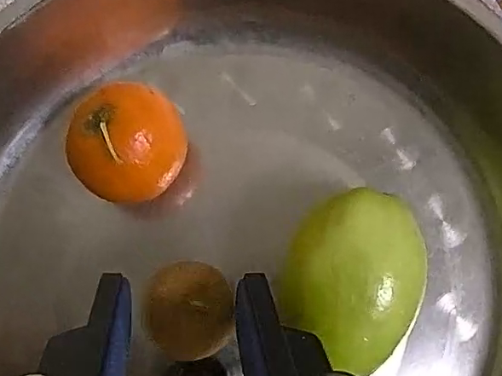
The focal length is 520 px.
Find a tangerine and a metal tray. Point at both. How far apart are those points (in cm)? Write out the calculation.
Tangerine: pixel (126, 136), depth ≈ 14.7 cm
Metal tray: pixel (320, 64), depth ≈ 17.1 cm
Difference in the image plane ≈ 6.8 cm
Depth difference = 17.1 - 14.7 = 2.4 cm
Distance = √(difference in the image plane² + depth difference²) = √(6.8² + 2.4²) = 7.2 cm
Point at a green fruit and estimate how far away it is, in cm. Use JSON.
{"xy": [353, 279], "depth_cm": 11.9}
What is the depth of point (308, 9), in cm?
16.8
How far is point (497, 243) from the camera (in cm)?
14.1
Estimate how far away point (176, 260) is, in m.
0.165
